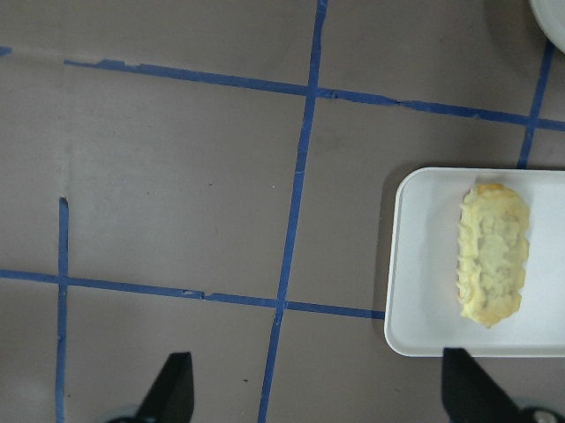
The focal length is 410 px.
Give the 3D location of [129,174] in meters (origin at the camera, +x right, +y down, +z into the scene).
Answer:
(-0.164, -0.039, 0.434)

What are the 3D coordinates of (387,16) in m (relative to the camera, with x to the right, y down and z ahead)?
(0.102, -0.194, 0.407)

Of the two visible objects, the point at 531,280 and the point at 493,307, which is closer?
the point at 493,307

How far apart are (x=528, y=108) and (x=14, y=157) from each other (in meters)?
0.541

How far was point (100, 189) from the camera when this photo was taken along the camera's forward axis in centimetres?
43.7

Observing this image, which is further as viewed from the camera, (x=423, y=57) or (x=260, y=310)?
(x=260, y=310)

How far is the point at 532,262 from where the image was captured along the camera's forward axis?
18.53 inches

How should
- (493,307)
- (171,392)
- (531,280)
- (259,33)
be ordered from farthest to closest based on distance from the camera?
(531,280), (493,307), (259,33), (171,392)

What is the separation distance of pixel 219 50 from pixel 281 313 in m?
0.293

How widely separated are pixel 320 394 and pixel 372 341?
93 mm

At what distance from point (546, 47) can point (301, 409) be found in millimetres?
488

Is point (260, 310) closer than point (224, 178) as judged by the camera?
No

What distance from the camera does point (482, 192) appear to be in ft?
1.385

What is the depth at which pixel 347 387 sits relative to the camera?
498 millimetres

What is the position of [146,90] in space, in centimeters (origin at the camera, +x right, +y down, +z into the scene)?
(-14.0, -12.3, 41.5)

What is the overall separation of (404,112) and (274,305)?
0.256 metres

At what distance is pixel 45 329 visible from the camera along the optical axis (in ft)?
1.547

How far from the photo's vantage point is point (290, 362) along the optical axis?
0.489m

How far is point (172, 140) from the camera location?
428 mm

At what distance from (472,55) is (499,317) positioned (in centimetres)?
27.7

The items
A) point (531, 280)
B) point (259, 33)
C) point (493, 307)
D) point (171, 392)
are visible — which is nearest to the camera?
point (171, 392)

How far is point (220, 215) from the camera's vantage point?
447 mm

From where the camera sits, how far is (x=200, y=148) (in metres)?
0.431
